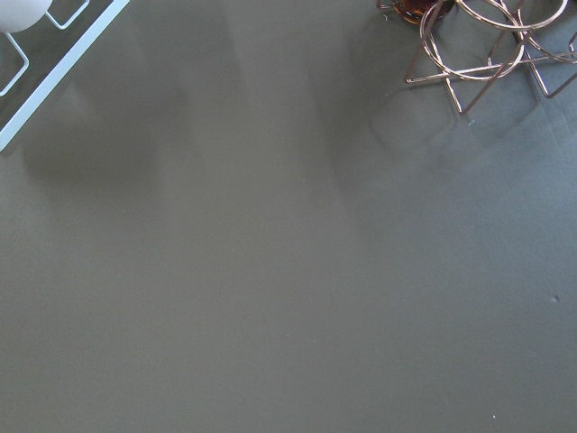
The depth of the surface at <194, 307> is 335 mm.
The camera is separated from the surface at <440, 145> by 384 mm.
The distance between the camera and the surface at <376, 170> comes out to 375 mm.
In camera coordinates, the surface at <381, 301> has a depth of 341 mm.
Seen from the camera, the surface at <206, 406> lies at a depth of 315 mm.
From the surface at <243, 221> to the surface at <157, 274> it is 83 mm.
